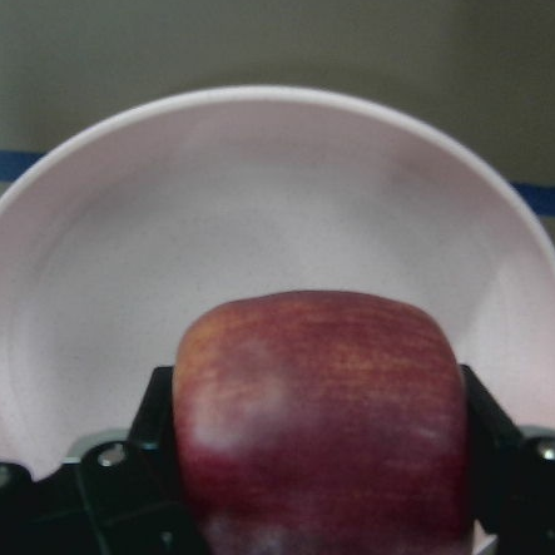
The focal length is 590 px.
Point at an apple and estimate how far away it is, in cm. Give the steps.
Position in the image: (318, 399)
Edges: (174, 422), (465, 422)
Span in the image = 465 - 174 = 291 px
Real span ≈ 6.0 cm
Depth = focal length · real span / span in the image = 590 · 6.0 / 291 = 12.2 cm
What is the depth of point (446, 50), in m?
0.167
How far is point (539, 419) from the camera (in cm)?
18.9
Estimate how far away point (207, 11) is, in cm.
16.3
